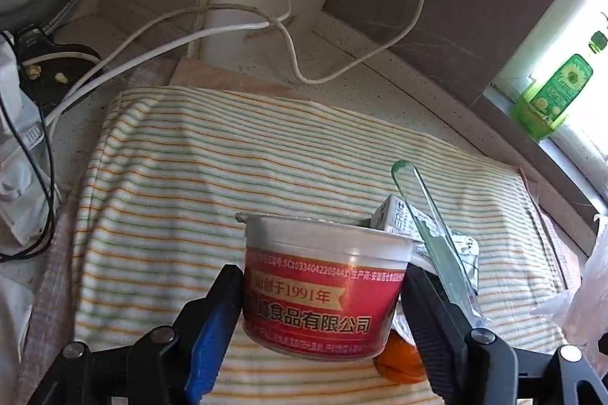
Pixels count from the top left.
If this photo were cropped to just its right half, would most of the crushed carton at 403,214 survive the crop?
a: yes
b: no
a: yes

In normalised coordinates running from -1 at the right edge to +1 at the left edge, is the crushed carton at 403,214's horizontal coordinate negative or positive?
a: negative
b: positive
a: negative

